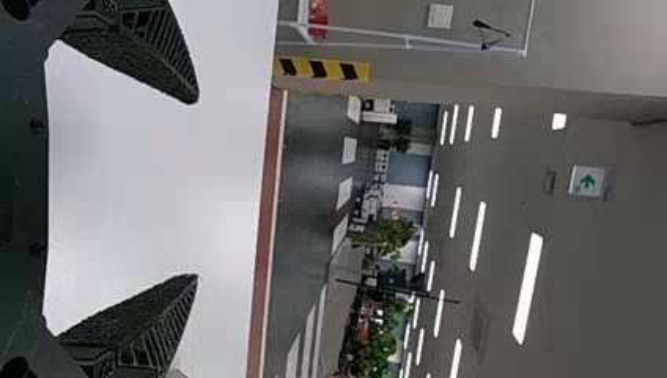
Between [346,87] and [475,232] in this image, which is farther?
[475,232]

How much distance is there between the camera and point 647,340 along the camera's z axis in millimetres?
2146

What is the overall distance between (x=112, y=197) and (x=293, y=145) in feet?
10.738

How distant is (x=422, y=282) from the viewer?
1011.0 cm

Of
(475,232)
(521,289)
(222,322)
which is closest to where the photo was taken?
(222,322)

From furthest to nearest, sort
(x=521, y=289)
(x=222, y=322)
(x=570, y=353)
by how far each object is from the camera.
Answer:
(x=521, y=289) > (x=570, y=353) > (x=222, y=322)

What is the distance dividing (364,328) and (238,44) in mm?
10087

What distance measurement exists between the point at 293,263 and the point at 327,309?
125.99 inches

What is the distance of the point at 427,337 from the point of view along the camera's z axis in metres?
8.392

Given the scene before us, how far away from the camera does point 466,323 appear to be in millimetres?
5962

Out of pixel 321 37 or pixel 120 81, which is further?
pixel 321 37

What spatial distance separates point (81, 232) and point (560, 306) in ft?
12.566

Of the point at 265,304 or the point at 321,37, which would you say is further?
the point at 265,304

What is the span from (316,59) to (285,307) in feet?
9.654

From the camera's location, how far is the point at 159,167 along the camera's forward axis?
1.071 ft

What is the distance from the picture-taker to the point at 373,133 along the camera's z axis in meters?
11.495

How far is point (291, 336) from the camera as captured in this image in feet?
14.340

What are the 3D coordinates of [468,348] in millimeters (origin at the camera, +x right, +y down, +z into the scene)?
(2246, 2696, 5658)

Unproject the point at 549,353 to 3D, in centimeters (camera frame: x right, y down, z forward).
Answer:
(204.3, 156.9, 318.7)

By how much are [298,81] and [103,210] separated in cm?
218.6

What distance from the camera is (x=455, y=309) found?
6854mm

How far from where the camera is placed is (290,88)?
2.707 meters

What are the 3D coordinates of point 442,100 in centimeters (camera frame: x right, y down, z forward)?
(78.5, -63.0, 244.7)
